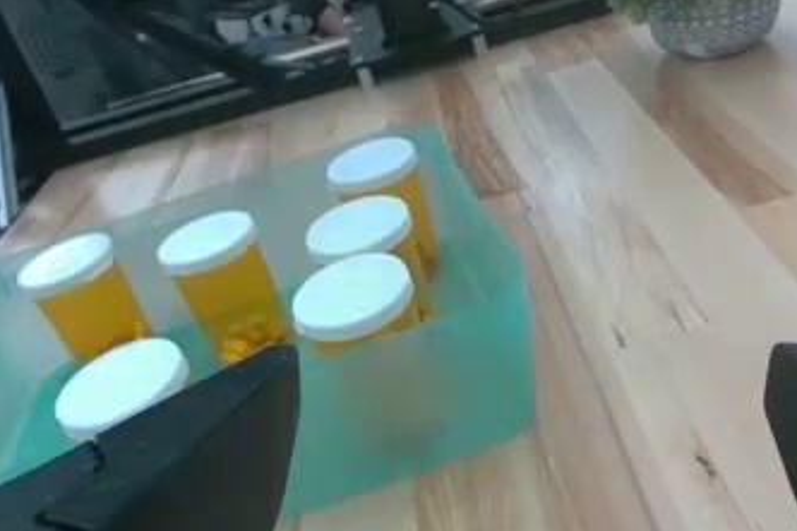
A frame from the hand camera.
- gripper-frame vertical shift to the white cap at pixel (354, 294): 0.059 m down
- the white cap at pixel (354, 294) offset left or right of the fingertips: 0.049 m left
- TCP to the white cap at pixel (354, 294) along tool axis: 0.155 m
